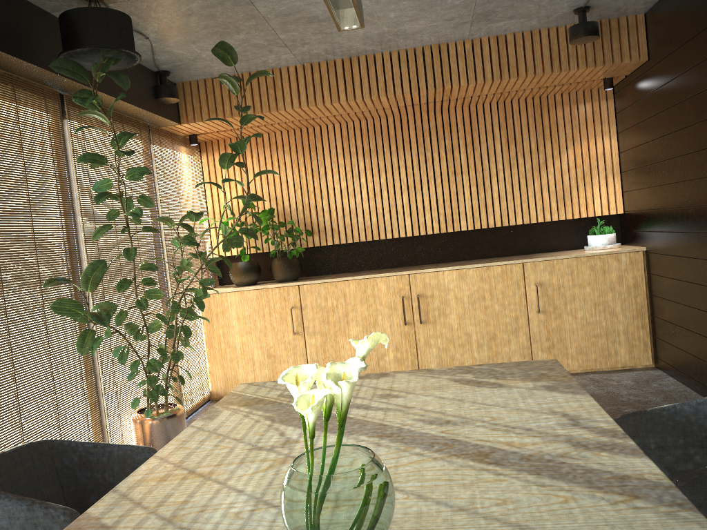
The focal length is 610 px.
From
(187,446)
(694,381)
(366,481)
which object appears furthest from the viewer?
(694,381)

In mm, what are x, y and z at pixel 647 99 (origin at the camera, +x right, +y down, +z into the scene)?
(2827, -1594, 5878)

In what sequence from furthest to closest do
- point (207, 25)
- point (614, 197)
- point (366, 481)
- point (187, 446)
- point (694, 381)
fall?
point (614, 197) → point (694, 381) → point (207, 25) → point (187, 446) → point (366, 481)

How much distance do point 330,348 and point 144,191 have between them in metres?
2.59

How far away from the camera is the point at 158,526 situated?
6.01 feet

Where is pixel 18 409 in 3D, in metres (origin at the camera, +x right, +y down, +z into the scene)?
(-2.13, 0.92, 3.89)

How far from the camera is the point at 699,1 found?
4635 mm

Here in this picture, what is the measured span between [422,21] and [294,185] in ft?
9.54

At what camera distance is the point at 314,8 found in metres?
4.72

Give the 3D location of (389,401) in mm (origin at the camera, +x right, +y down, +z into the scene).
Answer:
(171, 647, 2889)

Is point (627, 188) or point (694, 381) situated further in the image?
point (627, 188)

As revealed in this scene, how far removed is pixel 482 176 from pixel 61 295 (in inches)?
184

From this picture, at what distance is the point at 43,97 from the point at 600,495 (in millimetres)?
4473

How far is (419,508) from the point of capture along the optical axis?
1757mm

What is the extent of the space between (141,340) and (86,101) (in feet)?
6.65

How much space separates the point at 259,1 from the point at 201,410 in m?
4.29

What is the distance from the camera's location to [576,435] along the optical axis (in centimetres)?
220

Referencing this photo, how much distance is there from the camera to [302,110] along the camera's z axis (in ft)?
20.7

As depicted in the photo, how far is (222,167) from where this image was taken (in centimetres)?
483

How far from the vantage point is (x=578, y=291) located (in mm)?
6478

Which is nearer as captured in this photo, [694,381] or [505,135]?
[694,381]

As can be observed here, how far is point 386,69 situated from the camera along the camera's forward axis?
606cm

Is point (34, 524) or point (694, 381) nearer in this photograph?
point (34, 524)
